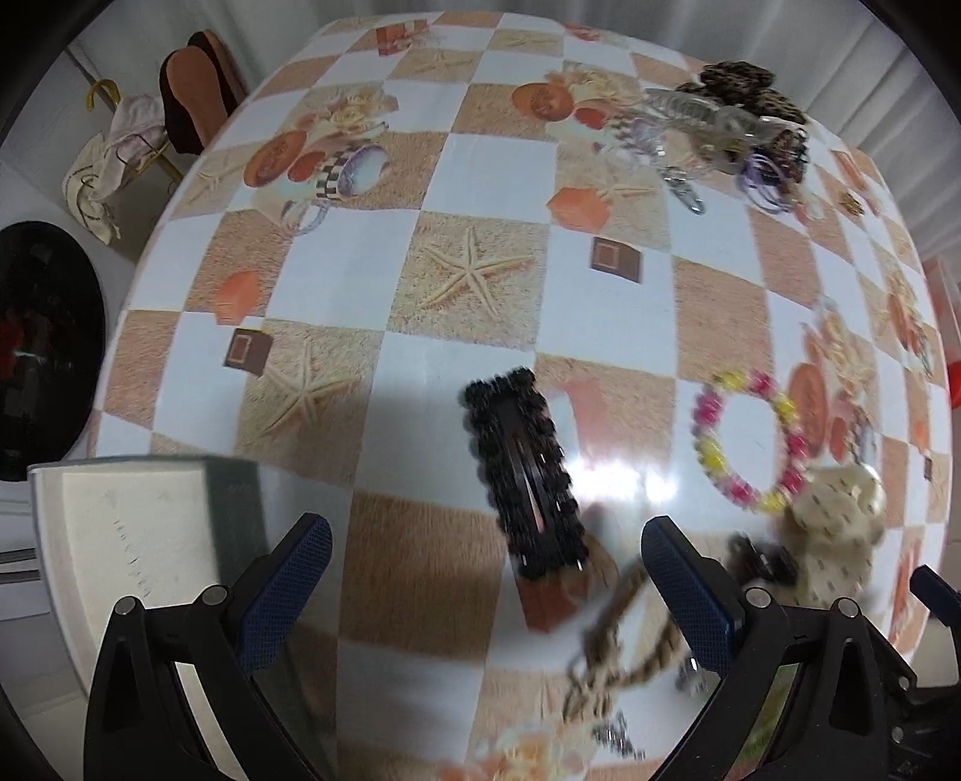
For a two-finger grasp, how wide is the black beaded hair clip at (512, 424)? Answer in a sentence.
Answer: It's about 28 mm across.
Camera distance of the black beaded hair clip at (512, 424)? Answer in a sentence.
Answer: I'd estimate 138 mm.
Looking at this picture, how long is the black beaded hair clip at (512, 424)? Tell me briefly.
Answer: around 78 mm
